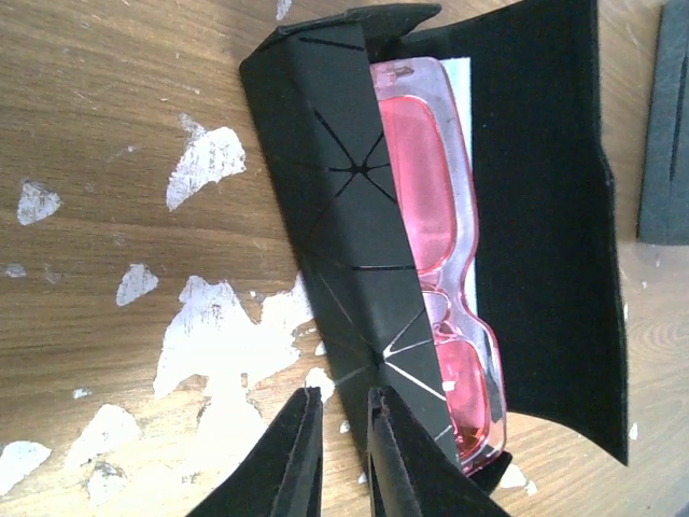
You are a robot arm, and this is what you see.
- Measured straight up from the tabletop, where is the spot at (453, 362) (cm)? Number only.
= 2.8
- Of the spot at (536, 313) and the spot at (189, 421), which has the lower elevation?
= spot at (189, 421)
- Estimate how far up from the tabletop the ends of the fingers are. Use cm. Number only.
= 4.2
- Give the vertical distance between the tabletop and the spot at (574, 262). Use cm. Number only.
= 4.9
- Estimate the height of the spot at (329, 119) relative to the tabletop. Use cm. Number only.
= 2.7
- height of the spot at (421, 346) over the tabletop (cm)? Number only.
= 3.2
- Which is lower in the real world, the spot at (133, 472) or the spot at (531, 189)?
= spot at (133, 472)
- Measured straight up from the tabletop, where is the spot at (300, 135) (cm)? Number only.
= 2.0
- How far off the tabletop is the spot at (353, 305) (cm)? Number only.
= 2.3
